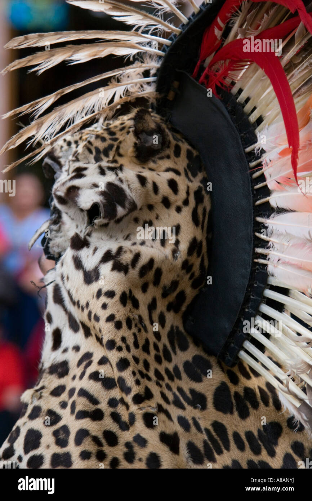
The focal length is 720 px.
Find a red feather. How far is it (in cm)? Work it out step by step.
Location: (275, 80)
Opposite edges: (228, 43), (296, 180)
Span in pixels = √((296 − 228)² + (180 − 43)²) = 153 px
Actual span ≈ 17.9 cm
Distance = focal length × actual span / span in pixels = 720 × 17.9 / 153 = 84.2 cm
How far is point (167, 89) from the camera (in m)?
0.96
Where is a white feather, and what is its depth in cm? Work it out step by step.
Location: (78, 36)
Opposite edges: (4, 46), (168, 40)
Span in pixels = √((168 − 4)² + (46 − 40)²) = 164 px
Actual span ≈ 20.6 cm
Distance = focal length × actual span / span in pixels = 720 × 20.6 / 164 = 90.4 cm
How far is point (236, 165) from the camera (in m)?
0.90
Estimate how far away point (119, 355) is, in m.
0.86
